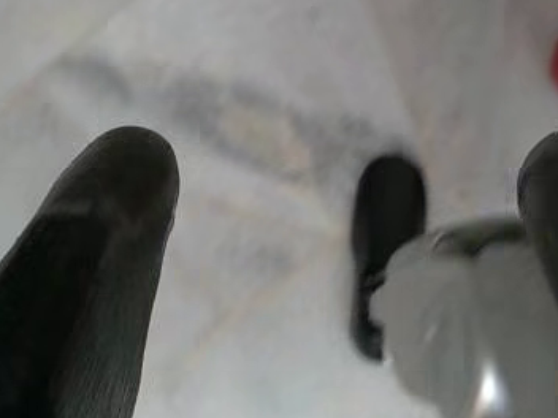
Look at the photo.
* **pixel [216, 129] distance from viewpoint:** 25.4 inches
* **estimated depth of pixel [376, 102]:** 24.6 inches
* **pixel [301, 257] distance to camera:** 25.3 inches
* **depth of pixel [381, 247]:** 23.7 inches
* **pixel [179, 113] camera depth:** 25.5 inches
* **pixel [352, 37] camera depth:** 24.6 inches
